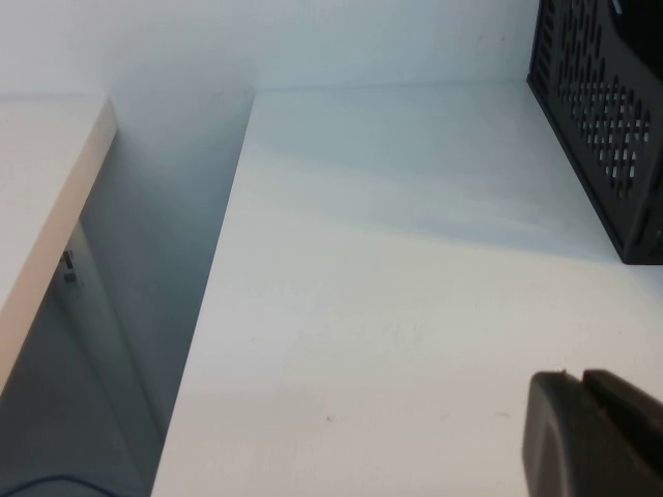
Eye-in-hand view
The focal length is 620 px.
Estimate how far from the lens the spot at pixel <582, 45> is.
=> 0.448 meters
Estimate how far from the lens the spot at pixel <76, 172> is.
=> 0.501 meters
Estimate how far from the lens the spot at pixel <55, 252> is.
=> 0.450 meters
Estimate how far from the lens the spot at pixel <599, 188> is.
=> 0.426 meters
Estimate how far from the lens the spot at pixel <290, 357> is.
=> 0.333 meters
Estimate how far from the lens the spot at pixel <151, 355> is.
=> 0.818 meters
